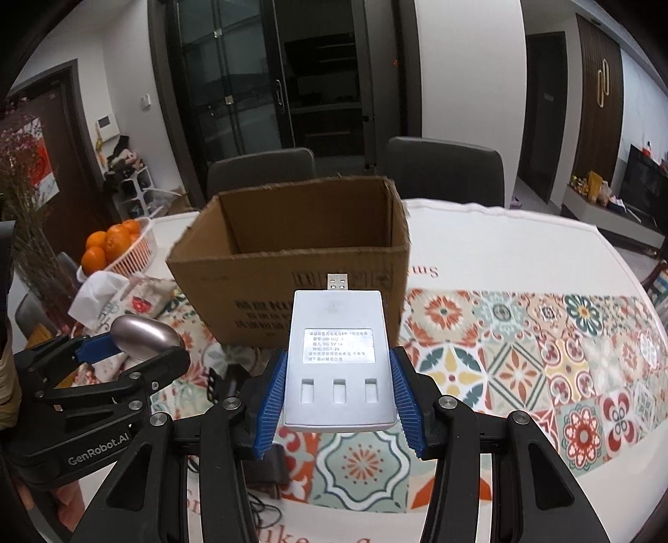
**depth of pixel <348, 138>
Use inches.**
Estimated at 112.1 in.

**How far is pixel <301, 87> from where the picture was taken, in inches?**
I'd say 100.9 in.

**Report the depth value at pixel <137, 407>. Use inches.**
Depth: 2.9 in.

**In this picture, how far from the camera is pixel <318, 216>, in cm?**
Around 33.1 cm.

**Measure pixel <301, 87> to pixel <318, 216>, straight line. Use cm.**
Approximately 337.5 cm.

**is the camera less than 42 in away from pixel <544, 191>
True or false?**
False.

